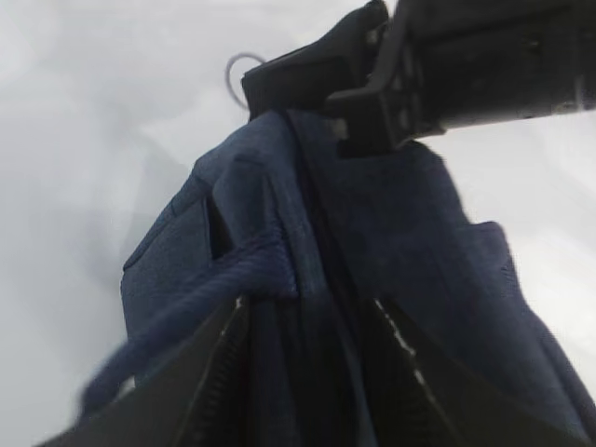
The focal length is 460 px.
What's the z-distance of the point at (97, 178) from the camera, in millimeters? Looks like 287 mm.
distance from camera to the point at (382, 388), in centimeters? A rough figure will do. Roughly 10 cm.
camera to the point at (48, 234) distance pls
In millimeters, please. Estimated at 271 mm.
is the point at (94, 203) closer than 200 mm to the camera No.
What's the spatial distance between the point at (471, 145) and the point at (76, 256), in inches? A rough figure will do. My estimate is 12 in.
